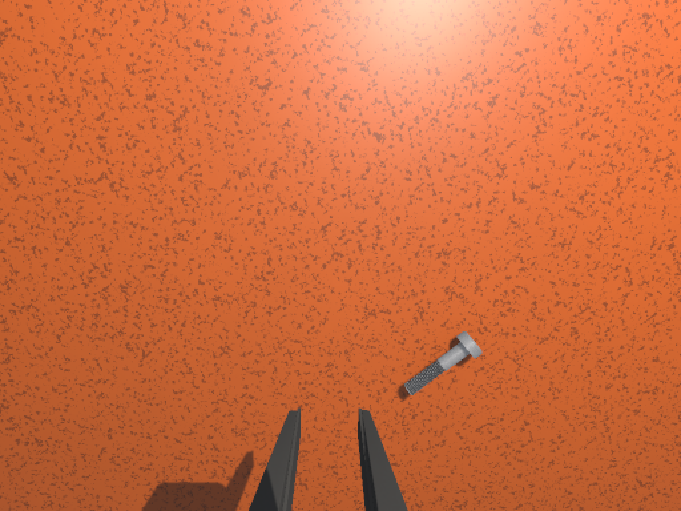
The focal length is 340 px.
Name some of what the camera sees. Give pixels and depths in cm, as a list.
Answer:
- bolt (444, 362): 23.7 cm

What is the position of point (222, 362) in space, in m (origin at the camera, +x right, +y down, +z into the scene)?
(-0.086, 0.078, 0.247)

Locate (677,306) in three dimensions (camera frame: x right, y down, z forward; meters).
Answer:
(0.249, 0.038, 0.249)

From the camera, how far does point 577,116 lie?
8.60 inches

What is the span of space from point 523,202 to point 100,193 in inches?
11.06

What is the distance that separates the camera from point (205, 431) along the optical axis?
0.847ft

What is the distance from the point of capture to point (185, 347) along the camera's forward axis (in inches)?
9.58

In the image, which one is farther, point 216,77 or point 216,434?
point 216,434

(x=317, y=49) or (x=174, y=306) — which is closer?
(x=317, y=49)

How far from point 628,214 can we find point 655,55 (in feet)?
0.329

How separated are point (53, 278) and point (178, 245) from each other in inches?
3.52

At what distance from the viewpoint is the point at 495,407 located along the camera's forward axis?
262 mm

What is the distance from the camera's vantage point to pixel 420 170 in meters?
0.222

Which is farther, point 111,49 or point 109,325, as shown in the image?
point 109,325

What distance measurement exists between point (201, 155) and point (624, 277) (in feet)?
1.003

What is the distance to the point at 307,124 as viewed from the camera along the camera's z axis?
0.703 ft

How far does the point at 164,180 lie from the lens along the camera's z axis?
21.9cm

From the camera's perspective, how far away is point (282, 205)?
22.4 cm
